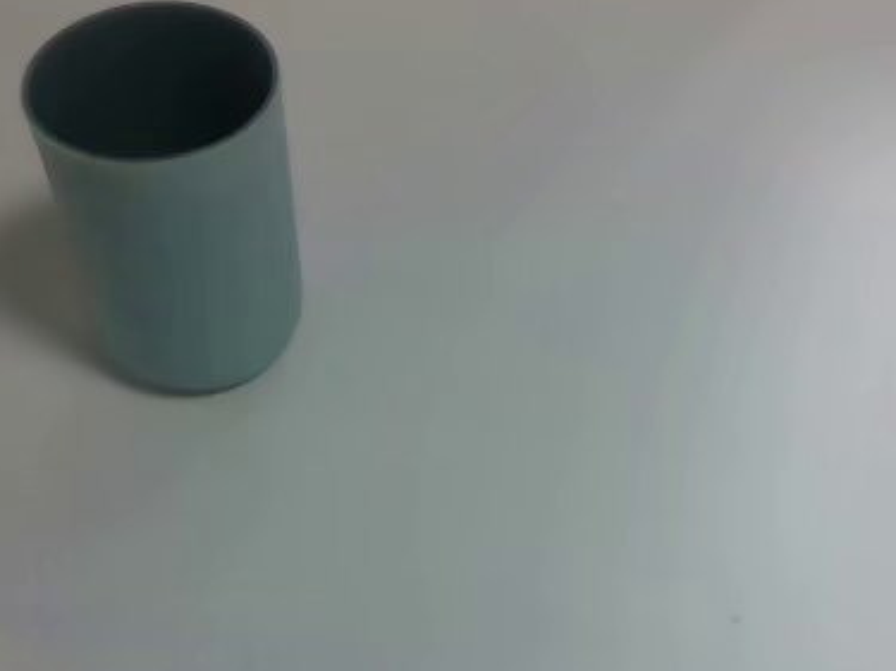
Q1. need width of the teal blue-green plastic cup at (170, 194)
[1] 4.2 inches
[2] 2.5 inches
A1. 2

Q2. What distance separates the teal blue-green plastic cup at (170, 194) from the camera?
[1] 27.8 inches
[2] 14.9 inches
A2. 2

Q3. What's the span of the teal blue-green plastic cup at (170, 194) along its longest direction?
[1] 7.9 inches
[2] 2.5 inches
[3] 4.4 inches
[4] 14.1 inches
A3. 3

